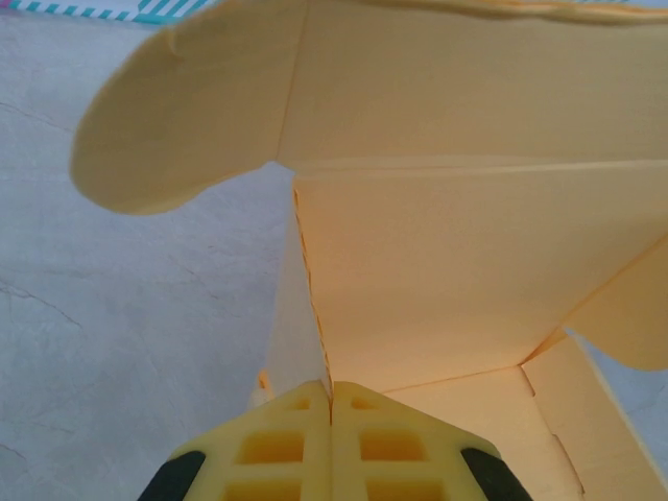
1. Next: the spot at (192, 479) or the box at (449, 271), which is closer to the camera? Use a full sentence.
Of the box at (449, 271) and the spot at (192, 479), the one nearer the lens is the spot at (192, 479).
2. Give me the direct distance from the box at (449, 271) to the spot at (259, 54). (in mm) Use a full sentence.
In the real scene, the box at (449, 271) and the spot at (259, 54) are separated by 96 mm, point to point.
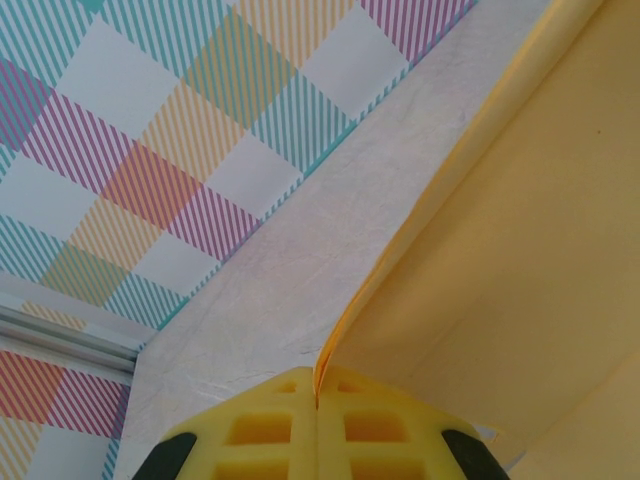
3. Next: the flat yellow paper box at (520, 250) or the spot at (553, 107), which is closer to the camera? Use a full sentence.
Of the spot at (553, 107) and the flat yellow paper box at (520, 250), the one nearer the lens is the spot at (553, 107).
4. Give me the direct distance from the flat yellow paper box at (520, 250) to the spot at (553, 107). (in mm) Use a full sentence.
In the real scene, the flat yellow paper box at (520, 250) and the spot at (553, 107) are separated by 39 mm, point to point.
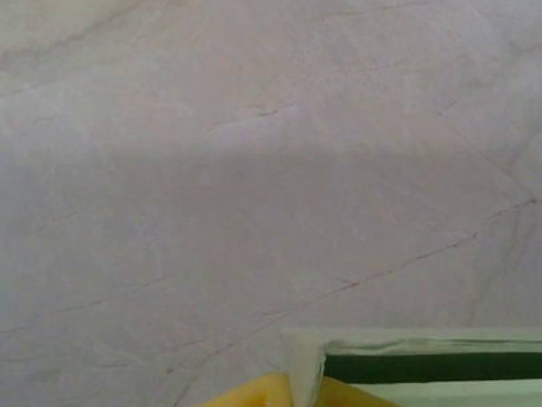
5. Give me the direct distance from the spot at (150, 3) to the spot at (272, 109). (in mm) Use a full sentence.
In the real scene, the spot at (150, 3) and the spot at (272, 109) are separated by 72 mm, point to point.
